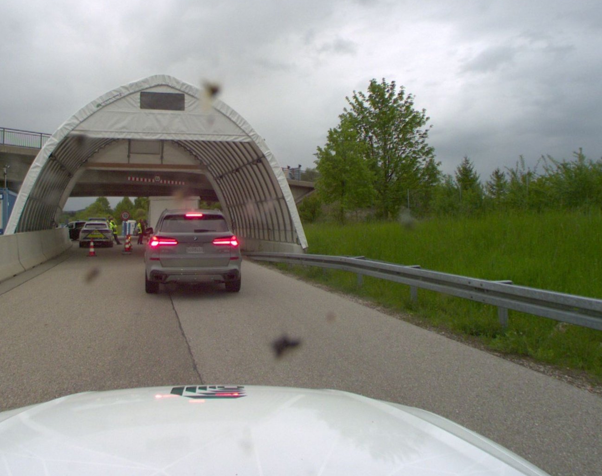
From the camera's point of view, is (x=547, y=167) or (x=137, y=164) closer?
(x=547, y=167)

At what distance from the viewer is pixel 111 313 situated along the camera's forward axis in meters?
6.86

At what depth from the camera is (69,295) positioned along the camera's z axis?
826 cm

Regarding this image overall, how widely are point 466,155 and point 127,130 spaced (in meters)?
54.9

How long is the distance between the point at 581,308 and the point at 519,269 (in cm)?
369

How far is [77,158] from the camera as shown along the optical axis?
20781 mm

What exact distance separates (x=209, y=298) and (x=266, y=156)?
366 inches

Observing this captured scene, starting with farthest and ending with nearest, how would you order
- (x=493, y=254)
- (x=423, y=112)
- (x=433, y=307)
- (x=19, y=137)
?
(x=423, y=112) > (x=19, y=137) > (x=493, y=254) > (x=433, y=307)

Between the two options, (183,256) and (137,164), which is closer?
(183,256)

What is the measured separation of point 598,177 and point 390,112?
1687 cm

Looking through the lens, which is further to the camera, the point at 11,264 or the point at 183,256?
the point at 11,264

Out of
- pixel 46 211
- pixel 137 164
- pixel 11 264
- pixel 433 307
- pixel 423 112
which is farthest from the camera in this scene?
pixel 423 112

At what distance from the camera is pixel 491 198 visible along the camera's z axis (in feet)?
65.4

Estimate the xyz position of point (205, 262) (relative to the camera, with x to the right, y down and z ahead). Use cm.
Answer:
(-188, 47, 851)

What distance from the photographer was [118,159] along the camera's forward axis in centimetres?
2388

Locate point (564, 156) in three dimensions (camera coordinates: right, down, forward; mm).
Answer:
(7959, -2584, 16304)

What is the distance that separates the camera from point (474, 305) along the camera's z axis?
27.2ft

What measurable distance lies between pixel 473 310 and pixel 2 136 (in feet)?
97.4

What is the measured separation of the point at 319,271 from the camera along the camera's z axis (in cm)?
1241

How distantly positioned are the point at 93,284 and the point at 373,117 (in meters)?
26.9

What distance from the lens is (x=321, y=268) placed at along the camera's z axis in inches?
490

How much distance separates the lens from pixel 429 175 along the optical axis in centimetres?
3351

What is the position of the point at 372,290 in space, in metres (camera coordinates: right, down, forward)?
(1.34, 1.04, 9.94)
